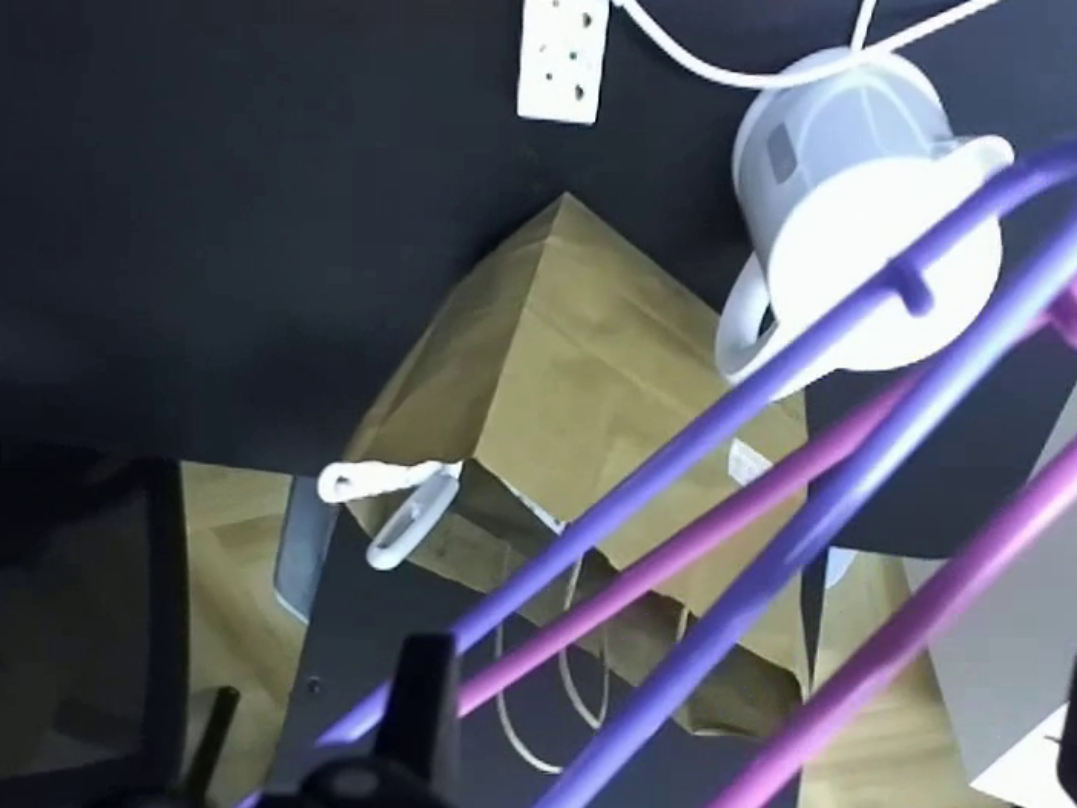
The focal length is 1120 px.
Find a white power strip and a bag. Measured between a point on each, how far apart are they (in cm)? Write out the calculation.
White power strip: at (557, 71), depth: about 69.3 cm
Bag: at (557, 377), depth: about 64.8 cm
Difference across the image: about 19.6 cm
Depth difference = 69.3 - 64.8 = 4.5 cm
Straight-line distance = sqrt(difference across the image^2 + depth difference^2) = sqrt(19.6^2 + 4.5^2) = 20.1 cm
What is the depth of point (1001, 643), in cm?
148.1
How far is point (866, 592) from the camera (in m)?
1.96
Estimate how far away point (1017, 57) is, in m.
0.70
